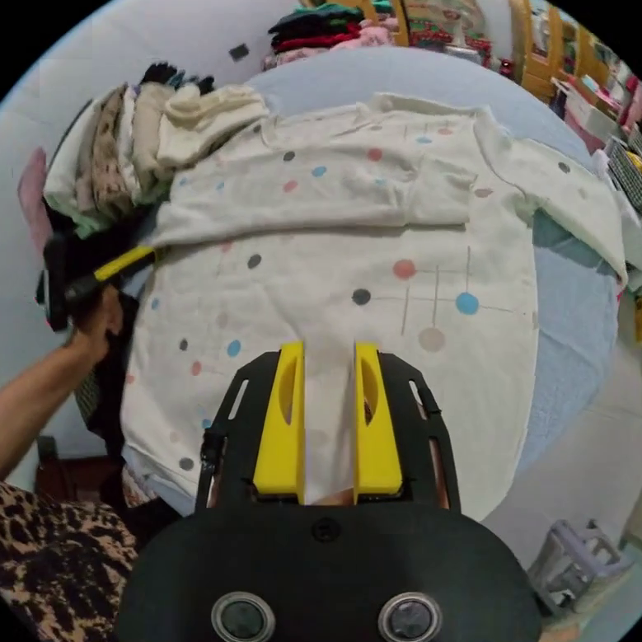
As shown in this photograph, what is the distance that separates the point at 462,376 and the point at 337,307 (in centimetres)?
11.6

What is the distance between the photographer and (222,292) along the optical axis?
25.6cm

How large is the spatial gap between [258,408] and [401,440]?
5.3cm

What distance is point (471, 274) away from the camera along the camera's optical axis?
16.6 centimetres

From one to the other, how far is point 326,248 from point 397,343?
11.3 centimetres

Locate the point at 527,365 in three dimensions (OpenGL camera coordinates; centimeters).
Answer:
(16.0, -2.8, -13.2)

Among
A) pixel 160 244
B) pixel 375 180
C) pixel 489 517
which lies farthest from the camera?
pixel 160 244

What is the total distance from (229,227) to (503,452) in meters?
0.367

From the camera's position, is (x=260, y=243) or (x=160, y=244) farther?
(x=160, y=244)

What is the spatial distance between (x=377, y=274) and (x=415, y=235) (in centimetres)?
5.1

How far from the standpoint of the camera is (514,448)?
0.118 m

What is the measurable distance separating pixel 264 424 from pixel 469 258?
0.641ft

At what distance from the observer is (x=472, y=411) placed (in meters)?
0.138

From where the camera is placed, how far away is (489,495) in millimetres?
113

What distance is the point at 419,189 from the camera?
200 millimetres

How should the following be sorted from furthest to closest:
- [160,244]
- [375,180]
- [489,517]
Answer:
[160,244] > [375,180] > [489,517]

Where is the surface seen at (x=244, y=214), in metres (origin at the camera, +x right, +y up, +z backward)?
(-0.096, 0.137, -0.272)

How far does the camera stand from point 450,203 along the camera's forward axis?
7.28 inches

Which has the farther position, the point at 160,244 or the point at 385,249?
the point at 160,244

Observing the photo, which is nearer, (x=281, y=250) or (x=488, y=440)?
(x=488, y=440)

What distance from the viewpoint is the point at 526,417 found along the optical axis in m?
0.121

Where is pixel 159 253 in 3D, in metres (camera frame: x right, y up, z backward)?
(-0.264, 0.120, -0.322)

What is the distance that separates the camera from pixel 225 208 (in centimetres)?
29.0
